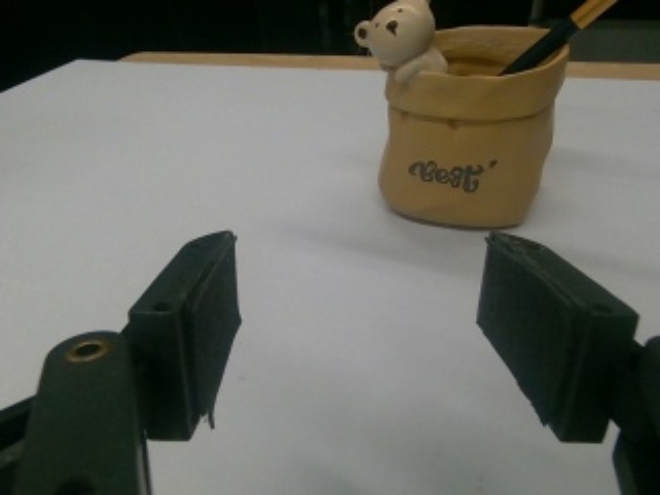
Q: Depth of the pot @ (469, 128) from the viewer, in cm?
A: The camera is 18.8 centimeters from the pot @ (469, 128).
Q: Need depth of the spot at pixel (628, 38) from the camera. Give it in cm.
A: Maybe 137.7 centimeters.
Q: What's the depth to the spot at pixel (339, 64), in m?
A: I'd estimate 0.513 meters.
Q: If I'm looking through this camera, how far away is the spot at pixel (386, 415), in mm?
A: Approximately 155 millimeters.
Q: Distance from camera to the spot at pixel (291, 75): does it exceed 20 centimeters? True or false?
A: True
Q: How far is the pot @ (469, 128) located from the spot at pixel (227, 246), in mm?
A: 133 millimeters
